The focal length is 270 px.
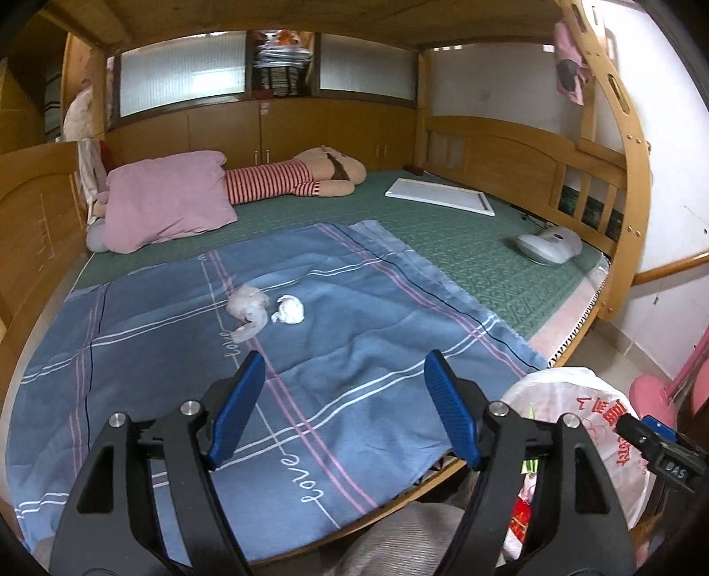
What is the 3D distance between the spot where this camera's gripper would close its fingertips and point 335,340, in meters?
0.30

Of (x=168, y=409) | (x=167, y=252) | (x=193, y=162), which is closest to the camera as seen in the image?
(x=168, y=409)

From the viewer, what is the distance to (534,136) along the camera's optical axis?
93.3 cm

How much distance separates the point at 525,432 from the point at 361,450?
26.3 cm

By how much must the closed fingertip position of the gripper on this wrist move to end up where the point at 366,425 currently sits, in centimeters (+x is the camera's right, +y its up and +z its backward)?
(2.8, -13.7, -17.0)

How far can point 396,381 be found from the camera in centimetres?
36.1

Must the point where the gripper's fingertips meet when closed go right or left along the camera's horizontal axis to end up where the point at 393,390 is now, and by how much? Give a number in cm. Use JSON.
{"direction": "right", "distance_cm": 6.8}

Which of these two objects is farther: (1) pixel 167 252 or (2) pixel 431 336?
(1) pixel 167 252

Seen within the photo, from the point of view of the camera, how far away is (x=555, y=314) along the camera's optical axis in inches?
19.36

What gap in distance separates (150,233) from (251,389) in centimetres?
87.8

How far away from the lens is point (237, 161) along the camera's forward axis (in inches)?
49.59

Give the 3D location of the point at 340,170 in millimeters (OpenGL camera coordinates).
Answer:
(-17, 519, -1168)

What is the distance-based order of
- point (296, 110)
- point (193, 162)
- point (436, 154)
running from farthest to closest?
point (436, 154) → point (296, 110) → point (193, 162)

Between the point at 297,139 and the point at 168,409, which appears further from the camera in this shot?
the point at 297,139

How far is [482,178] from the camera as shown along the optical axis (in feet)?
4.32

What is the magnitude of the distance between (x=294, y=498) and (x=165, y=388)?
247mm

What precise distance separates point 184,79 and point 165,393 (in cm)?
149.0

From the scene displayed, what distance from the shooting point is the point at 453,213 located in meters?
1.01

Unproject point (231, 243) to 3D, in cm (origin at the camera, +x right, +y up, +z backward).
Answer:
(-32.5, 11.9, -73.6)

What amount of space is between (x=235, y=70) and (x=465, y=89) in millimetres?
1349

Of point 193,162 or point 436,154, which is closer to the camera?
point 193,162

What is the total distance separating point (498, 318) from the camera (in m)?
0.47

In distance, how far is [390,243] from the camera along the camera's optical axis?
72.9cm

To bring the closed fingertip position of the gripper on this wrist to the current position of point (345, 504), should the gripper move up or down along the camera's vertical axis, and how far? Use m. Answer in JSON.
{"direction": "down", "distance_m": 0.196}

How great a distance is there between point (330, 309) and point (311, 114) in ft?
4.25

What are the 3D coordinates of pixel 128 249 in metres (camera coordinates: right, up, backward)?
(-0.706, 0.116, -0.684)

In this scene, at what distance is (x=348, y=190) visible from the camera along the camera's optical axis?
114.1 centimetres
